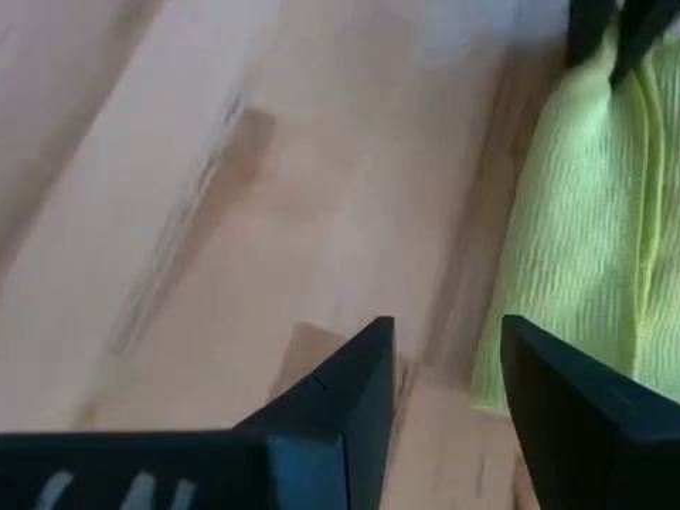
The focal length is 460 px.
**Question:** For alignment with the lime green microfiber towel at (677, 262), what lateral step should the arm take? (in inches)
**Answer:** right by 3.2 in

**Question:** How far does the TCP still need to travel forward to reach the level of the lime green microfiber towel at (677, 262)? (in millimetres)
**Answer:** 49 mm

